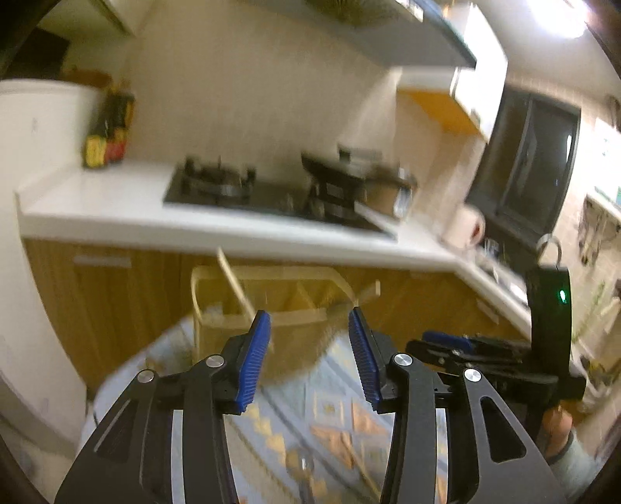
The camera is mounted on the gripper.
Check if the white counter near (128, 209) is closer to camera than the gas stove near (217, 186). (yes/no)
yes
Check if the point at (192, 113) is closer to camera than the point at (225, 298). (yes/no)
no
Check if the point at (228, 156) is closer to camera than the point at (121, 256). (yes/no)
no
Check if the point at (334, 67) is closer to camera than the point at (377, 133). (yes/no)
yes
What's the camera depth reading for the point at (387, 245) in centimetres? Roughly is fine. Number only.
70
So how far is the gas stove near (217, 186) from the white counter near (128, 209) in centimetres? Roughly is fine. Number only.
29
